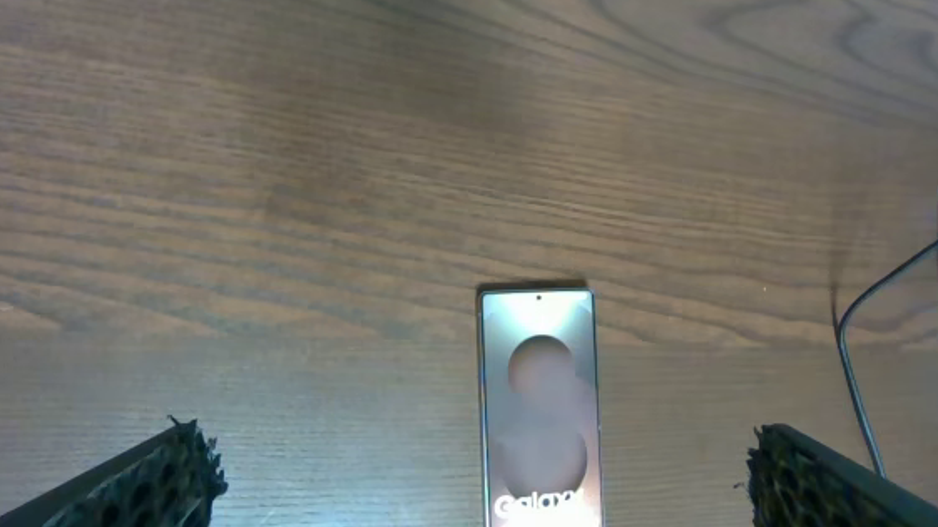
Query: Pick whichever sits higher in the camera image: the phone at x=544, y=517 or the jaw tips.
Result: The jaw tips are higher in the camera image.
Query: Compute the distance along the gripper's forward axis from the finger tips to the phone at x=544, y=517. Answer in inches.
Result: 6.2in ahead.
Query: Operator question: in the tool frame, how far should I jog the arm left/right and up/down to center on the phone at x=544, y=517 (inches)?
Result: Move 1.7in to the right and 8.2in down.
